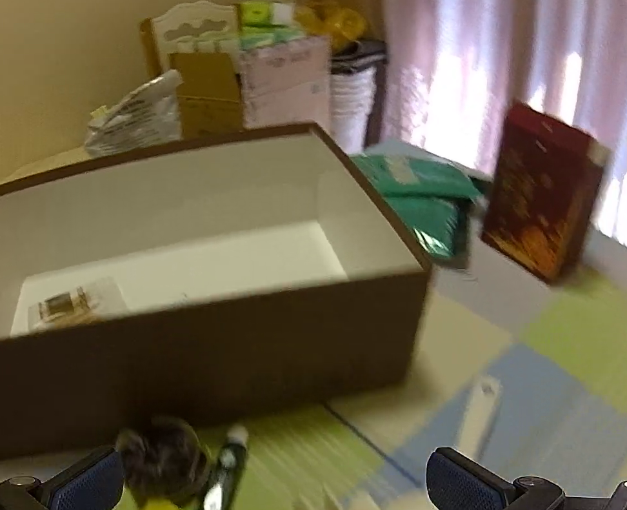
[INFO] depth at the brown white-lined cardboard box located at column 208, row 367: 11.2 inches
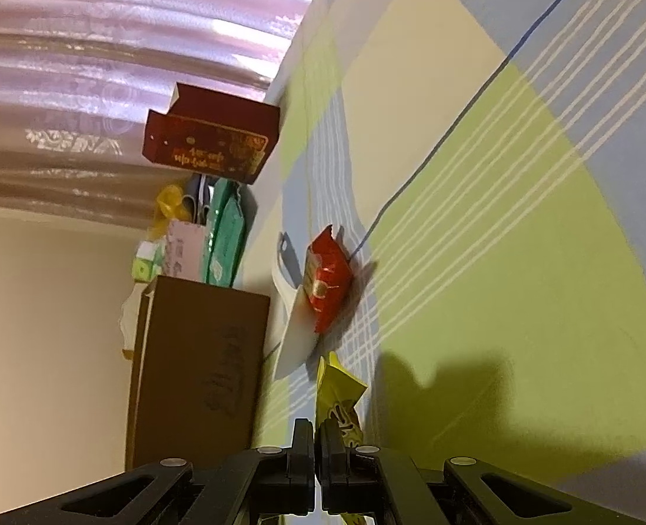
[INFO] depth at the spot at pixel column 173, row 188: 69.4 inches
